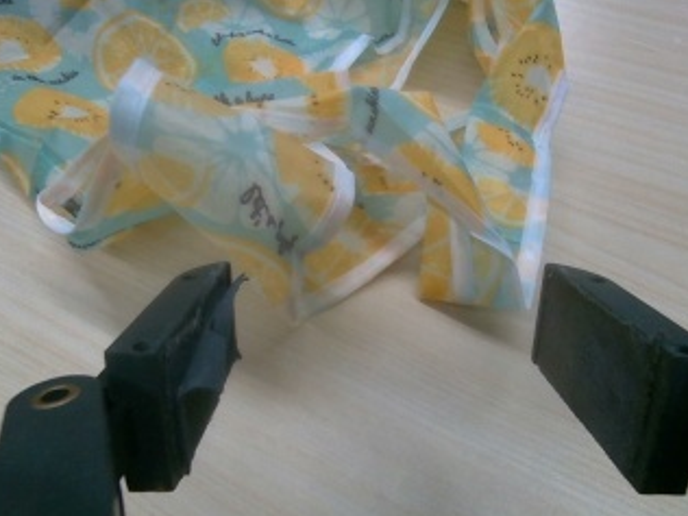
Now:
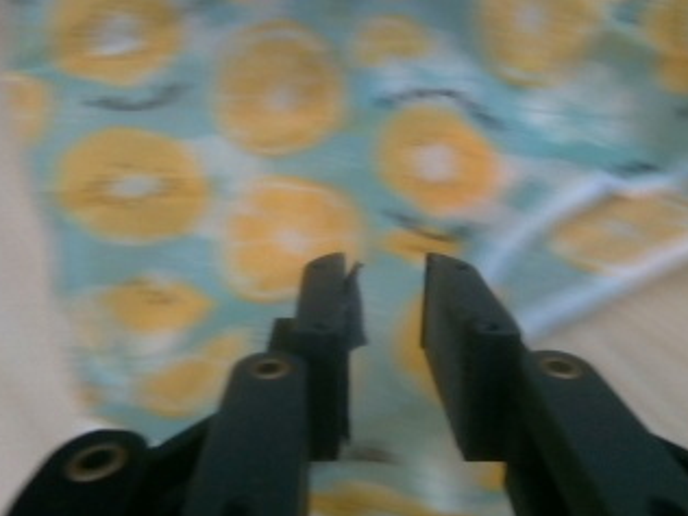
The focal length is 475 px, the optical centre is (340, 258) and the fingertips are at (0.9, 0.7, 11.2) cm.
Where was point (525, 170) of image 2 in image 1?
[320, 58]
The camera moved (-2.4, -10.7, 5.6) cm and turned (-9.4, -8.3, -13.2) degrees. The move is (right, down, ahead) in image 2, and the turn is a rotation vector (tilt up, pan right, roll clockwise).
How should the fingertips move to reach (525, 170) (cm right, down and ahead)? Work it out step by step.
Same point in image 1: (320, 58)
Lens distortion: small
With the camera's turn undone = (320, 58) rotated by (9.4, 8.3, 13.2) degrees = (451, -35)
Shift in y = -35 - 170 = -205 px
Pixels from centre = -35 - 258 = -293 px
Depth = (focal length * move down - pixels from centre * move ahead) / shift = (475 * (-10.7) - (-293) * 5.6) / (-205) = (-5082.5 - (-1640.8)) / (-205) = -3441.7 / (-205) = 16.8 cm
Right of the camera = (x - centre x) * depth / focal length = (525 - 340) * 16.8 / 475 = 6.5 cm
Down from the camera = (y - centre y) * depth / focal length = (170 - 258) * 16.8 / 475 = -3.1 cm
From the fingertips = (right, down, depth) - fingertips = (6.5, -3.1, 16.8) - (0.9, 0.7, 11.2) = (5.6, -3.8, 5.6) cm
Would the fingertips close on that exact spot? no
